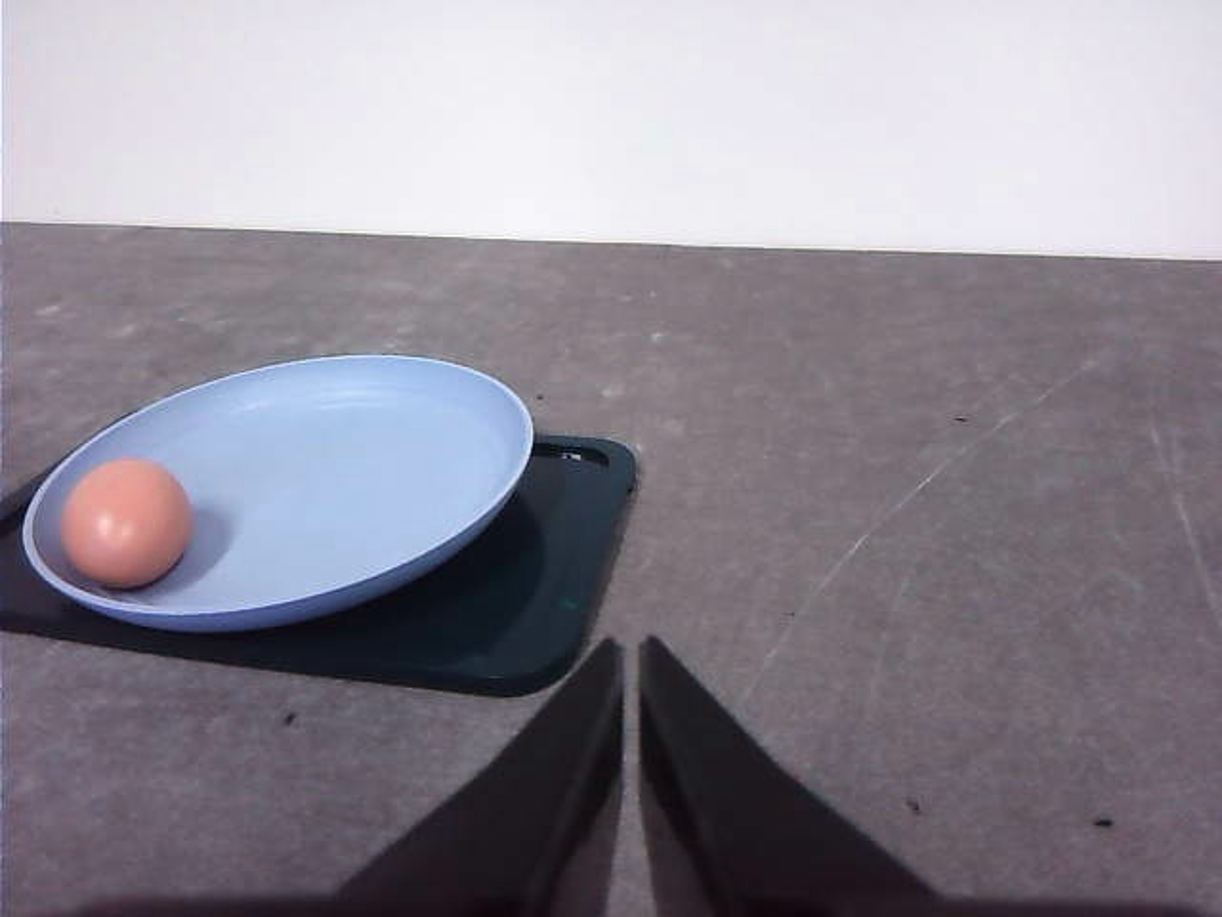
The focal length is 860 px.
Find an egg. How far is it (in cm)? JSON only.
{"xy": [126, 522], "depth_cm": 31.2}
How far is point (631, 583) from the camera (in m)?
0.340
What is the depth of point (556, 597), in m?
0.324
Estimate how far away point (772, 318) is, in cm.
58.2
